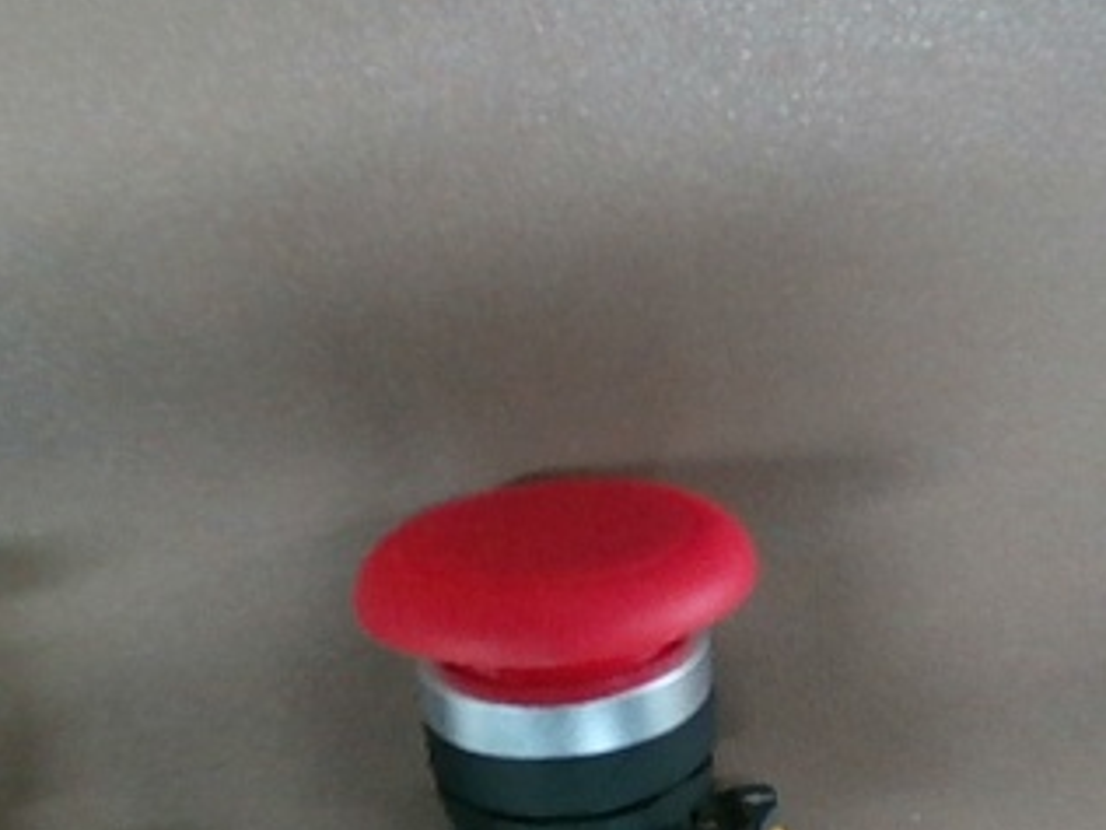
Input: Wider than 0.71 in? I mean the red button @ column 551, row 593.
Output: Yes
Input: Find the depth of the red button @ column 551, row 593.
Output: 12.9 cm
